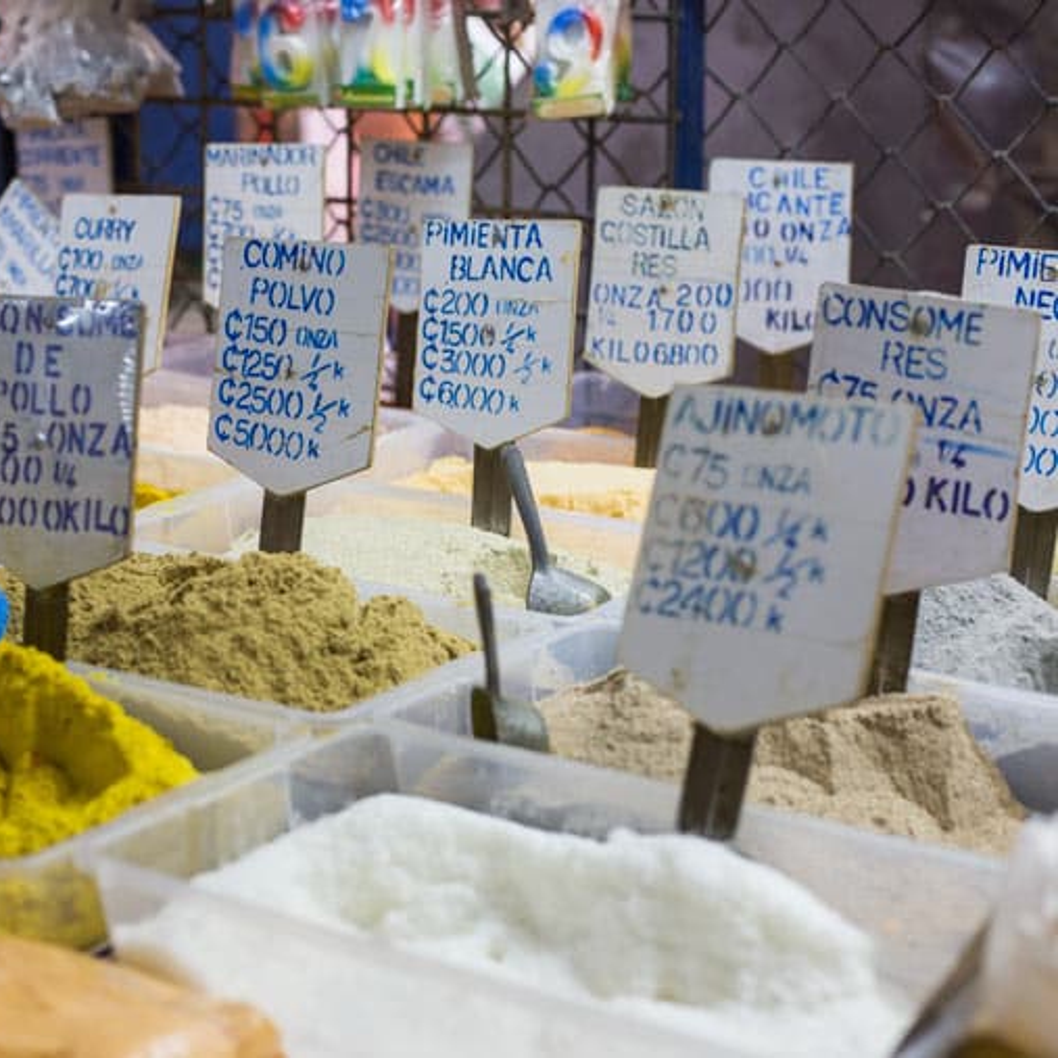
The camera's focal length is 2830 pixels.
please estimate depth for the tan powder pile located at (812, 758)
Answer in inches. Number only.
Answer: 58.0
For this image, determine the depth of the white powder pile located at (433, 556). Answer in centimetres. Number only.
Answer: 185.2
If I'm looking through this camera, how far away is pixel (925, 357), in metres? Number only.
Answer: 1.543
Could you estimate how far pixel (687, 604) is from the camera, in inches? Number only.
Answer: 52.7
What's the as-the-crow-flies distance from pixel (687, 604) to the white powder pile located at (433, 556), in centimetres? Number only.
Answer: 52.0
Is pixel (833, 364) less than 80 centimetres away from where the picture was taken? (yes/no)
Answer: no
